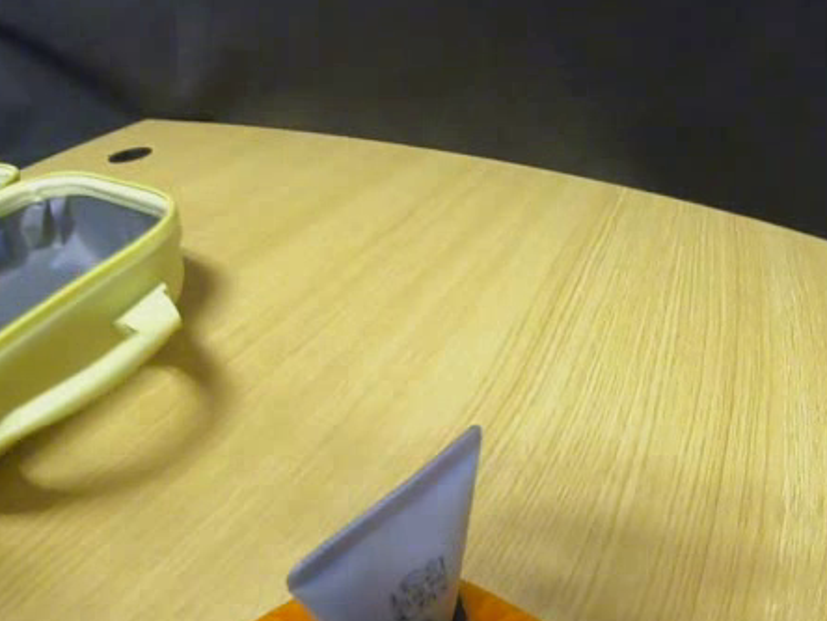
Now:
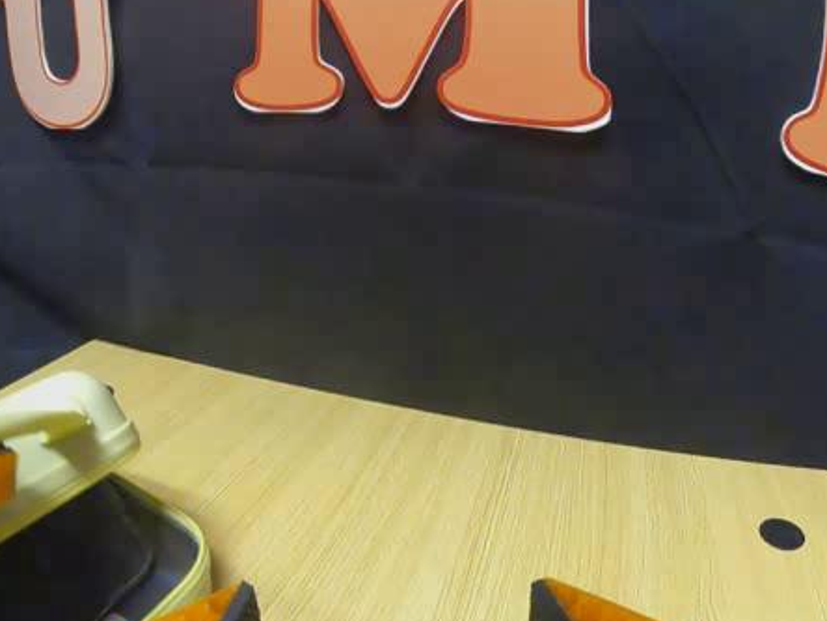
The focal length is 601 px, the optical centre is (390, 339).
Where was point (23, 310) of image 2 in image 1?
[74, 98]
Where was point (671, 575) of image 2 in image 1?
[825, 365]
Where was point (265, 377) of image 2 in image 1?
[324, 137]
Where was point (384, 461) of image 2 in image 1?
[451, 205]
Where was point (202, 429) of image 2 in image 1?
[231, 178]
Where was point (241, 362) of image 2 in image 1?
[297, 121]
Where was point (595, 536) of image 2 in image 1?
[727, 304]
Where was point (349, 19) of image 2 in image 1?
out of view
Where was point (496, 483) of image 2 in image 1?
[593, 235]
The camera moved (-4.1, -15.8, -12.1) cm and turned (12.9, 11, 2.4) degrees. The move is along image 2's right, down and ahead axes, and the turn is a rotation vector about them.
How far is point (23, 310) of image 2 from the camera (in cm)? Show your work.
Same point in image 1: (74, 98)
Lens distortion: too large to triangulate
Depth by eye ≈ 82.3 cm
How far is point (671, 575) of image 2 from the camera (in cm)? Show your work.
Same point in image 1: (825, 365)
Lens distortion: too large to triangulate
Depth by eye ≈ 45.5 cm
